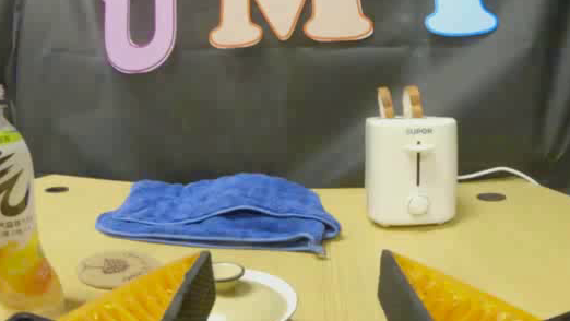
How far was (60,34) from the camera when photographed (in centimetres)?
84.4

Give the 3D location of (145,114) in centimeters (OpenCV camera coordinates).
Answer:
(-35.8, -12.6, 83.6)

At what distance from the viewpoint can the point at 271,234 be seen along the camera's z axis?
42.6cm

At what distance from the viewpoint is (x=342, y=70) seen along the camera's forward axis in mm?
734

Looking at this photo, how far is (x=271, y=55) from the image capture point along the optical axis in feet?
2.483

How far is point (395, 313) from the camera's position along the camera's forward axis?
0.396 feet

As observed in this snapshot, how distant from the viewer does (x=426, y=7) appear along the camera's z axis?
0.659m

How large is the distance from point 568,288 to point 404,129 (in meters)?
0.306

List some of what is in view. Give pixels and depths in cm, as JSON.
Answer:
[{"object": "cream lidded teacup", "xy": [244, 311], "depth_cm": 17.6}]

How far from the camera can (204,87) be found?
2.619 feet

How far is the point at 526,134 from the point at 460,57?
0.247 meters

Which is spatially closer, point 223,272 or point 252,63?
point 223,272

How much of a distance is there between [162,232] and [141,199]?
0.110 m

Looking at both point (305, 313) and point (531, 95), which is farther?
point (531, 95)

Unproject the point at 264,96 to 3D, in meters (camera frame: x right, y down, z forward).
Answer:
(-0.047, -0.163, 0.777)

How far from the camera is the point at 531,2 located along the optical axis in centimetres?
55.0

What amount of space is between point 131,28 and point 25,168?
2.503ft

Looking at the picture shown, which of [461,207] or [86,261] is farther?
[461,207]
